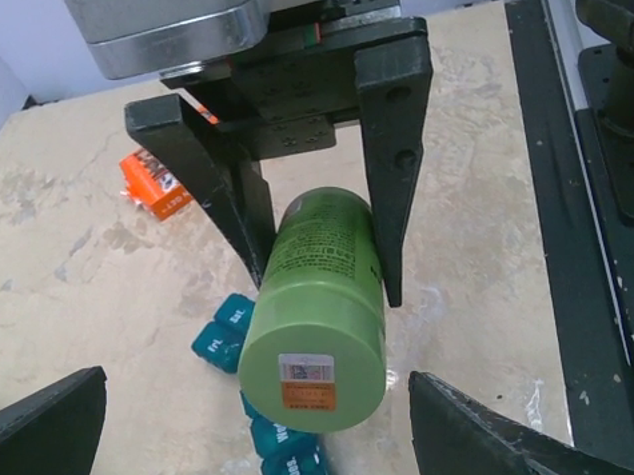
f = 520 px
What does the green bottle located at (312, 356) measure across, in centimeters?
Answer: Around 4.5cm across.
